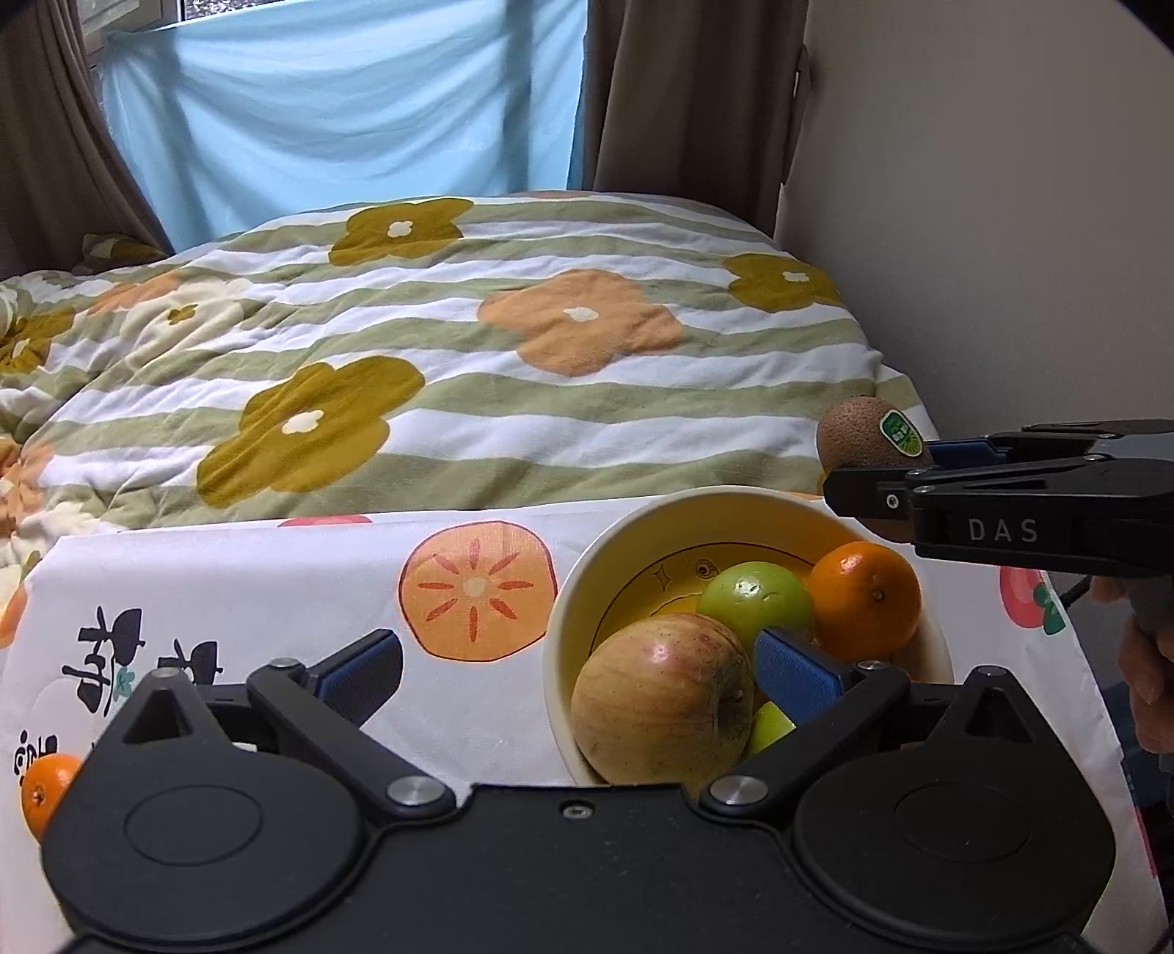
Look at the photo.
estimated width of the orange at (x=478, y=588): 81mm
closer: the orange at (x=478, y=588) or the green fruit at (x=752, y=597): the green fruit
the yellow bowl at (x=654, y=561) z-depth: 279mm
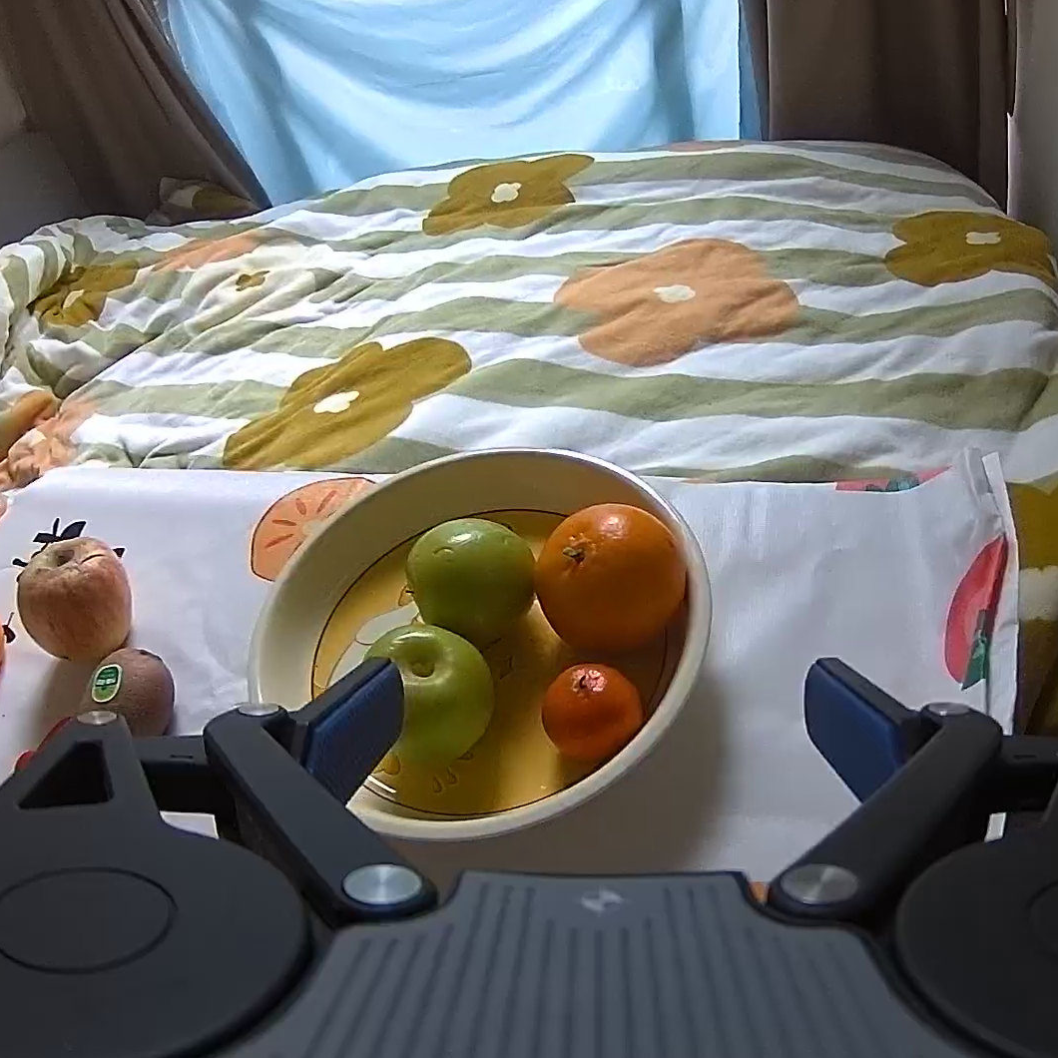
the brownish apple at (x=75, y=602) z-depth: 318mm
